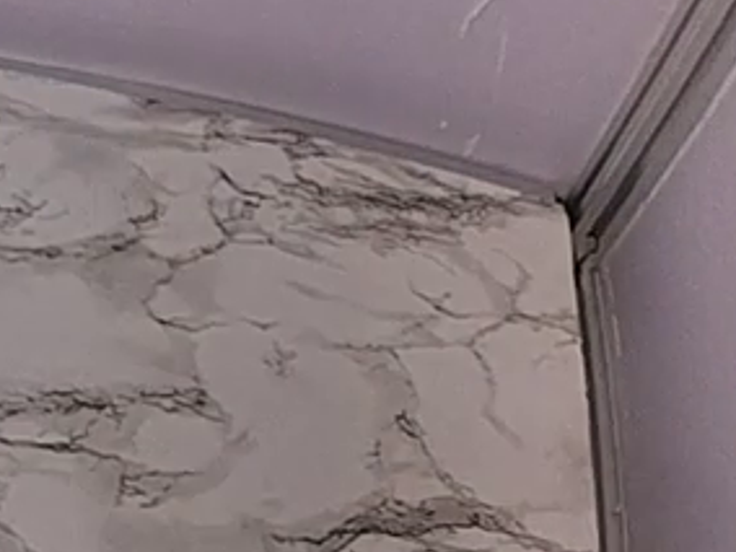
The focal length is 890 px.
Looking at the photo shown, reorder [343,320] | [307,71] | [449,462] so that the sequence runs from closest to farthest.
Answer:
[449,462], [343,320], [307,71]

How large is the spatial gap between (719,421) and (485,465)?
106 mm

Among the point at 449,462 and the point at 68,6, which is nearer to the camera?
the point at 449,462

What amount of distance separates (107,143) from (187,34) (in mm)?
81

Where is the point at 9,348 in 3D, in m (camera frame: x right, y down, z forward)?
(-0.144, 0.029, 0.338)

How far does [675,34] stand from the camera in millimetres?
439

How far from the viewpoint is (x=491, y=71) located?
47.3cm

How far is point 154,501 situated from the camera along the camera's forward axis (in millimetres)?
317

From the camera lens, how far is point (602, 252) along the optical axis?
50.1 centimetres

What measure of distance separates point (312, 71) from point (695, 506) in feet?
0.964

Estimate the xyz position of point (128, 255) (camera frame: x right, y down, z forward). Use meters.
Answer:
(-0.106, -0.010, 0.386)

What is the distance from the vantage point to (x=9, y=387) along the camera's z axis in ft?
1.072

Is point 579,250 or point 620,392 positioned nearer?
point 620,392

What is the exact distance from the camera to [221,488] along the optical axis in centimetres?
32.9

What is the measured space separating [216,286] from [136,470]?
0.323ft

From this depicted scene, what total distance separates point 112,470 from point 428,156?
26.2 centimetres

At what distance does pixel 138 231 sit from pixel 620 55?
0.878 feet

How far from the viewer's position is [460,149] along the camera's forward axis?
0.513m

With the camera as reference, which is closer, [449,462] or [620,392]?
[449,462]

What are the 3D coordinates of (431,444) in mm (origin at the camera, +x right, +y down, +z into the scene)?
(27, 70, 372)

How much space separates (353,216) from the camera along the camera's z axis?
444mm

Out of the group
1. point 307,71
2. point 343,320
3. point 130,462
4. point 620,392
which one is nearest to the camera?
point 130,462

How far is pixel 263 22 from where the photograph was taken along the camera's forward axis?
0.458 m
